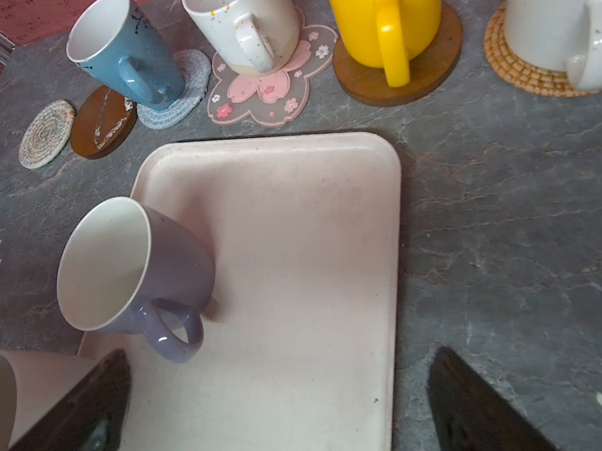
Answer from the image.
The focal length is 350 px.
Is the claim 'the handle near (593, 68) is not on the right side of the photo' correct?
No.

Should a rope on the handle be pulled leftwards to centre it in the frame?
Yes.

